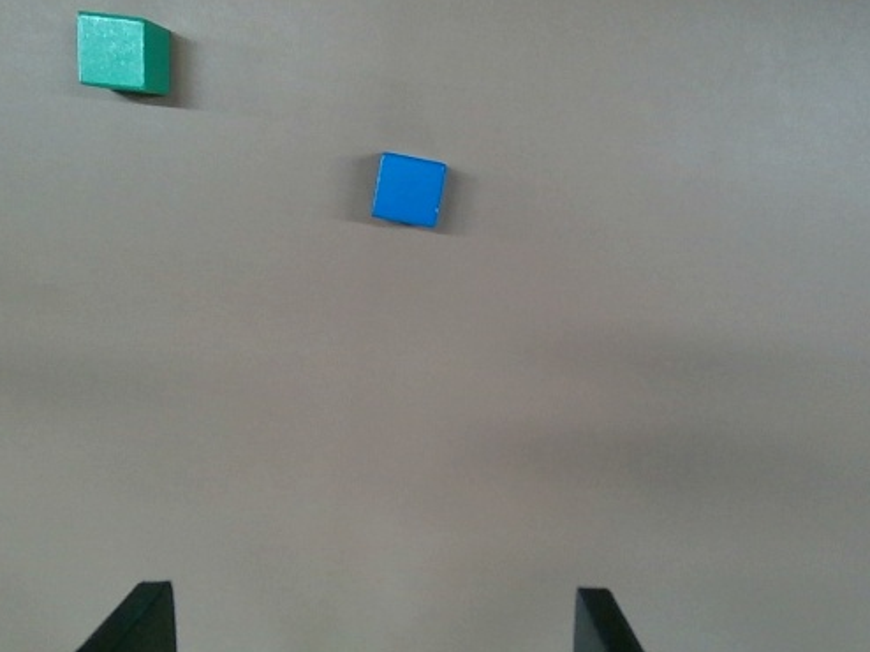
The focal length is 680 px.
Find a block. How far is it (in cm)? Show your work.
Position in the image: (124, 50)
Opposite edges: (119, 91), (127, 17)
Size in the image = sqrt((127 - 119)**2 + (91 - 17)**2) = 74 px
True size ~ 5.1 cm
Distance from the camera = focal length * true size / size in the image = 680 * 5.1 / 74 = 46.9 cm
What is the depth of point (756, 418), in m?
0.63
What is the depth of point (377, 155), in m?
0.56
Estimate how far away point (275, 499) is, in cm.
65.3
